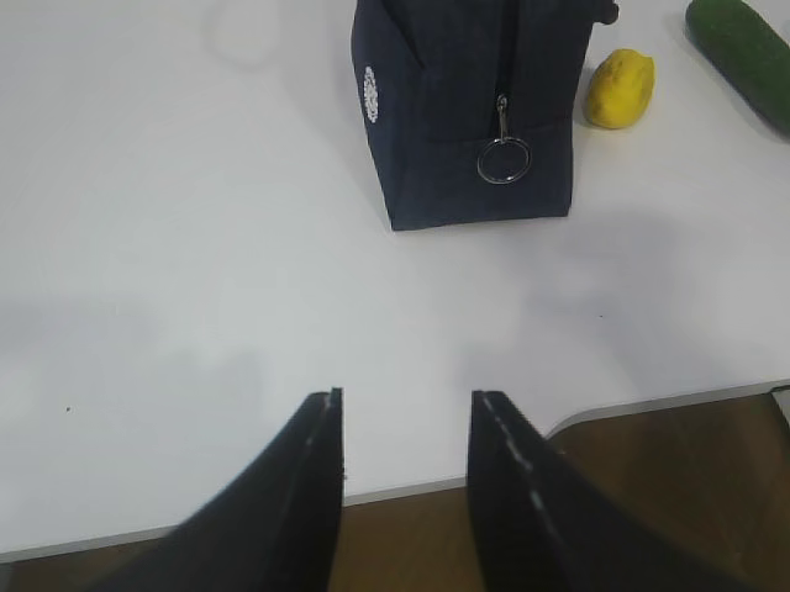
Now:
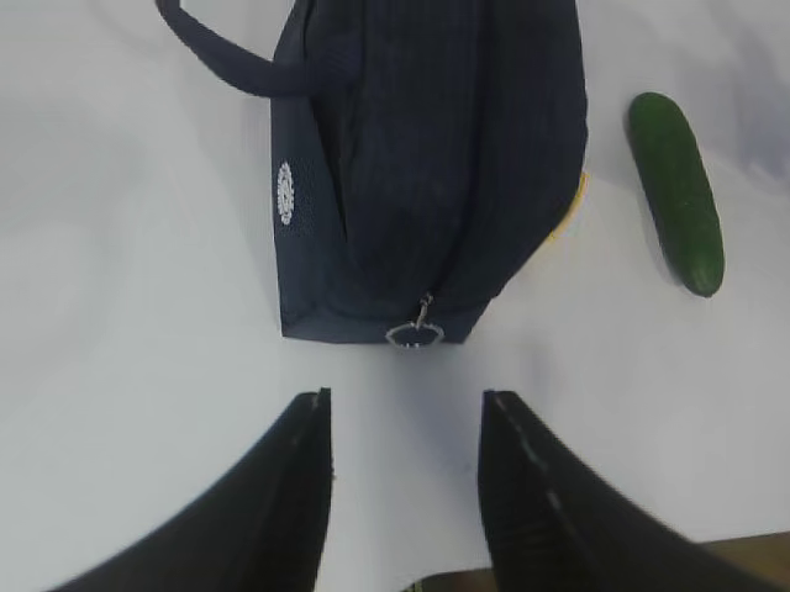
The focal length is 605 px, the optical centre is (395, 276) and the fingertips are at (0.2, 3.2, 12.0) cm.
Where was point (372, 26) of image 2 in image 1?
out of view
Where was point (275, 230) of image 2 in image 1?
[368, 135]
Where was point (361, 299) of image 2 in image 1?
[444, 120]
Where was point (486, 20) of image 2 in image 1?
out of view
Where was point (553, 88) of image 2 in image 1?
out of view
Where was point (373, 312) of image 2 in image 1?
[459, 135]
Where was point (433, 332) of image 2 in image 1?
[521, 148]
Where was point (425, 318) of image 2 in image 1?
[507, 131]
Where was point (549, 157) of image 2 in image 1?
out of view
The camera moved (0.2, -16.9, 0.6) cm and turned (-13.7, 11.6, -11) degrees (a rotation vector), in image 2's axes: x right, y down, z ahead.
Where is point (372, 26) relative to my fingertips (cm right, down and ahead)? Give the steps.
Same point in image 1: out of view, so can't triangulate
Depth by eye ≈ 21.4 cm
Right of the camera = (x - centre x) × depth / focal length = (372 - 395) × 21.4 / 605 = -0.8 cm
Down from the camera = (y - centre y) × depth / focal length = (26 - 276) × 21.4 / 605 = -8.8 cm
From the fingertips = (right, down, depth) - fingertips = (-0.8, -8.8, 21.4) - (0.2, 3.2, 12.0) = (-1.0, -12.0, 9.4) cm
Between the fingers? no
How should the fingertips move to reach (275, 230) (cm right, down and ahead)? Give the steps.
Same point in image 1: (368, 135)
Lens distortion: small
Corrected for the turn = (368, 135) rotated by (13.7, -11.6, 11) degrees = (280, -51)
Disparity in y = -51 - 230 = -281 px
Pixels from centre = -51 - 276 = -327 px
Depth = (focal length × move down - pixels from centre × move ahead) / disparity = (605 × (-16.9) - (-327) × 0.6) / (-281) = (-10224.5 - (-196.2)) / (-281) = -10028.3 / (-281) = 35.7 cm
Right of the camera = (x - centre x) × depth / focal length = (275 - 395) × 35.7 / 605 = -7.1 cm
Down from the camera = (y - centre y) × depth / focal length = (230 - 276) × 35.7 / 605 = -2.7 cm
From the fingertips = (right, down, depth) - fingertips = (-7.1, -2.7, 35.7) - (0.2, 3.2, 12.0) = (-7.3, -5.9, 23.7) cm
Between the fingers? no
